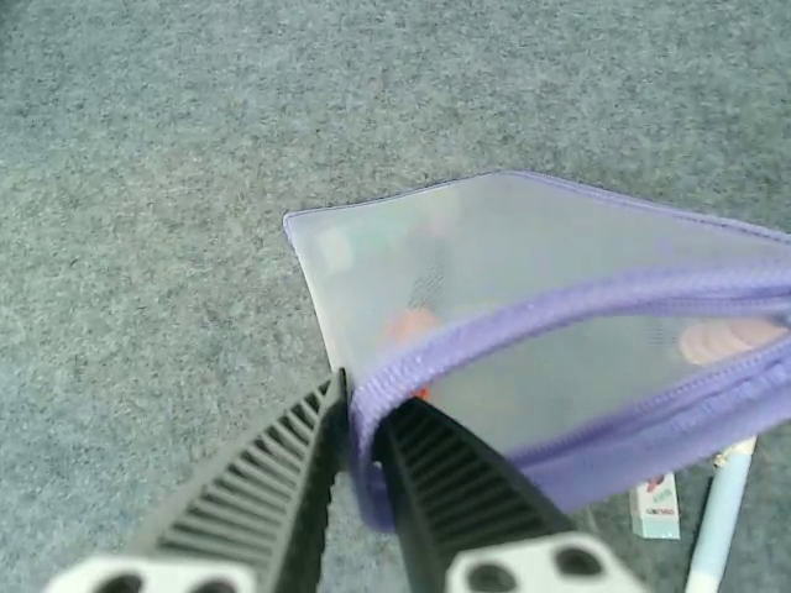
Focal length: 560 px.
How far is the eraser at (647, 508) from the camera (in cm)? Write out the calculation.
Actual size ≈ 2.1 cm
Endpoints: (630, 510), (677, 506)
Apparent size = sqrt((677 - 630)^2 + (510 - 506)^2) = 47 px
Distance = focal length * actual size / apparent size = 560 * 2.1 / 47 = 25.0 cm
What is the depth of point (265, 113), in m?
0.329
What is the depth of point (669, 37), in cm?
32.9
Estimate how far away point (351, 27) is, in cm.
34.3
